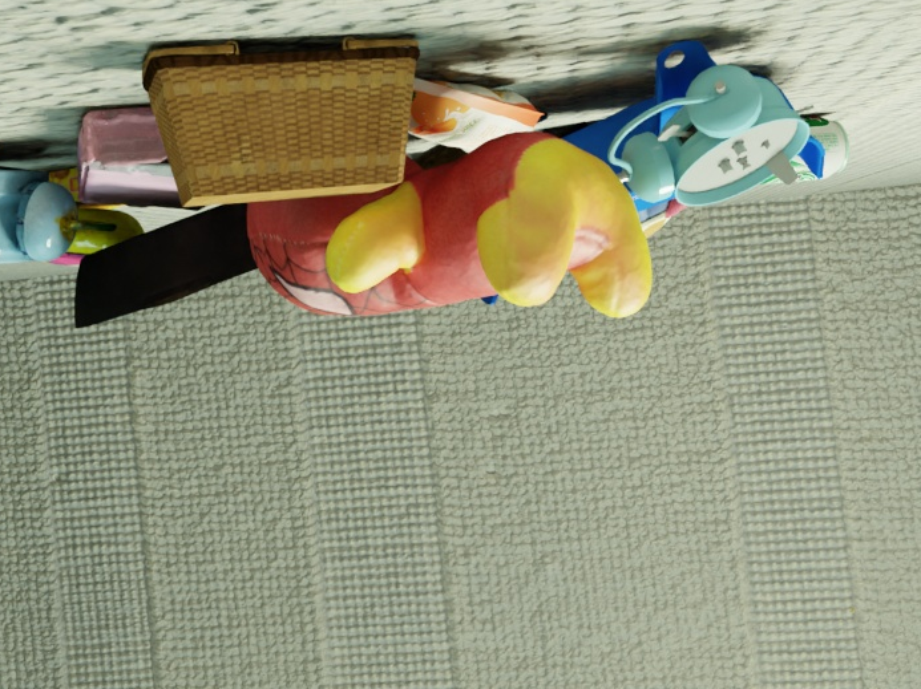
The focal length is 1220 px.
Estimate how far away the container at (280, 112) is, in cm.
52.3
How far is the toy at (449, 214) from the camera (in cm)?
61.8
